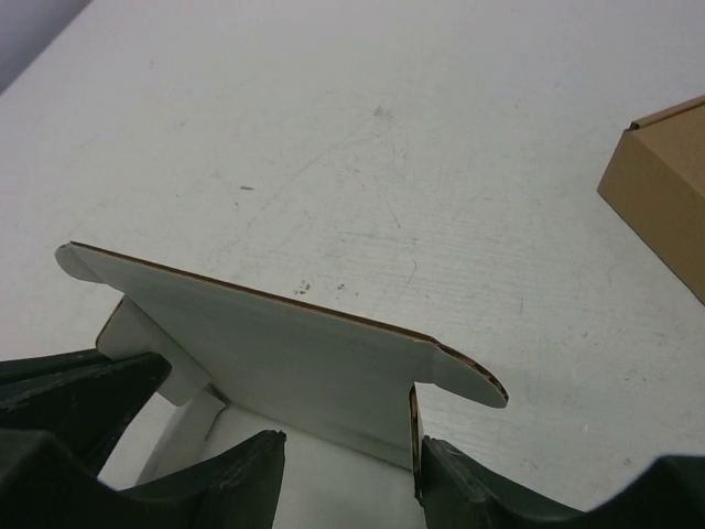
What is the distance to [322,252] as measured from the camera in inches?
11.77

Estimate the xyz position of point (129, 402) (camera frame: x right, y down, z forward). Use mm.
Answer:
(-89, 56, 172)

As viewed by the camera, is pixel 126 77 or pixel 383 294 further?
pixel 126 77

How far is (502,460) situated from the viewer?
20.8cm

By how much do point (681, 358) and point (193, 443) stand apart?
259mm

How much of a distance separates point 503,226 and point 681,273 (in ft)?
0.32

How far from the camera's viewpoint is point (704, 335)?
21.8cm

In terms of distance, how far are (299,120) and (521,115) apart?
185mm

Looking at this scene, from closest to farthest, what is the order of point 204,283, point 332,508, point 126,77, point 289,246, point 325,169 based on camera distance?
1. point 204,283
2. point 332,508
3. point 289,246
4. point 325,169
5. point 126,77

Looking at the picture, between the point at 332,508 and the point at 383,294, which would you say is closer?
the point at 332,508

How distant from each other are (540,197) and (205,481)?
0.27 m

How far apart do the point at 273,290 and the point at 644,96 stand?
301 mm

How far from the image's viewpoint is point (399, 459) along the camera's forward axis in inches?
8.02

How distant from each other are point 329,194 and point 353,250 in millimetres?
57

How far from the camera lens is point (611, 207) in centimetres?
26.9

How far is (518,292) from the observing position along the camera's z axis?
0.25 metres

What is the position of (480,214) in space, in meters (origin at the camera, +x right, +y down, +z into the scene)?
(0.087, -0.032, 0.288)

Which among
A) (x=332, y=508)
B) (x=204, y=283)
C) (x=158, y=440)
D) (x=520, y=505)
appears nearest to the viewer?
(x=520, y=505)

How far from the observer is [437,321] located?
25.4 centimetres

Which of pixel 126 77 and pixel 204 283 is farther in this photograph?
pixel 126 77

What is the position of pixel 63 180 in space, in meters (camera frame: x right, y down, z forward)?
(-0.276, -0.080, 0.412)

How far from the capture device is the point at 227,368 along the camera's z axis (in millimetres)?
189

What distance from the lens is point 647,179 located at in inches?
9.24
